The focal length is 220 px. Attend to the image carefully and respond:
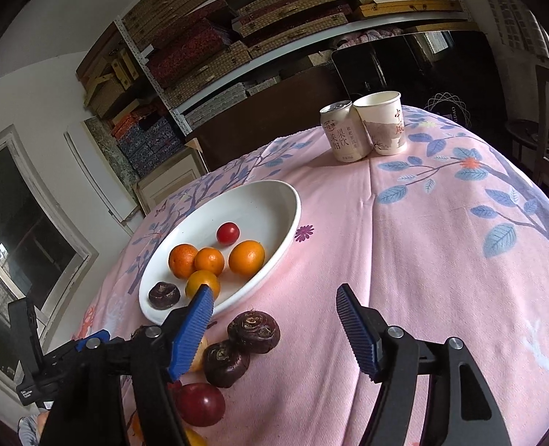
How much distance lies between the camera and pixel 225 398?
0.141m

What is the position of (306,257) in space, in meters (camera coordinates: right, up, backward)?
(0.033, -0.035, -0.228)

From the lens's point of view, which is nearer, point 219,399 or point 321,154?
point 219,399

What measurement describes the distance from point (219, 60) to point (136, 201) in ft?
3.784

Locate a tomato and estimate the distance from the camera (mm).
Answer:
(200,405), 115 mm

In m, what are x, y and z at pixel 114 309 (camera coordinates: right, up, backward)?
(-0.317, -0.167, -0.337)

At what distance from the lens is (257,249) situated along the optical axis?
0.724ft

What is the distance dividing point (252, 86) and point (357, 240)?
117.9 centimetres

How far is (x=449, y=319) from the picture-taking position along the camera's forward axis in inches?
4.16

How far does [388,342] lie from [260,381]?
4.91 inches

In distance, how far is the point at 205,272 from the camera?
22.2 cm

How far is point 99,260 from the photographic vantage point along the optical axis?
3.568ft

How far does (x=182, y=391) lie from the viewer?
12.5 centimetres

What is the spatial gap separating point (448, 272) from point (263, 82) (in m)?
1.205

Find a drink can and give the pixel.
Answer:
(342,135)

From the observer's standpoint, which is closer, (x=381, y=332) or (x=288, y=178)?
(x=381, y=332)

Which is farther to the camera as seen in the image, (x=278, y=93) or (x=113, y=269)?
(x=278, y=93)

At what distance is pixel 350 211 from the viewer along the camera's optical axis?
245 mm

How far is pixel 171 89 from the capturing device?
40.06 inches

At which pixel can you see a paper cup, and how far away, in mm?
(384, 122), 255 mm
